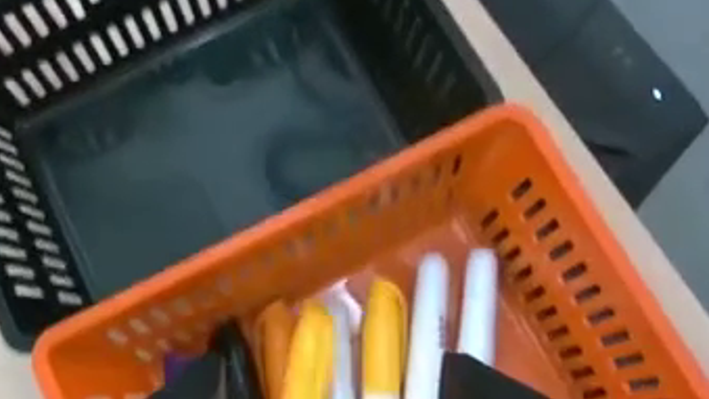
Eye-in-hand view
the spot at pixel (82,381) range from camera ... 18 centimeters.
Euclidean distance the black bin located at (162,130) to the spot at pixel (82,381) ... 11 centimeters.
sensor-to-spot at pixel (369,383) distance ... 21 centimeters.
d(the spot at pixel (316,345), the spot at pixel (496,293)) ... 6 centimeters.
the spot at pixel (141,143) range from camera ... 25 centimeters.
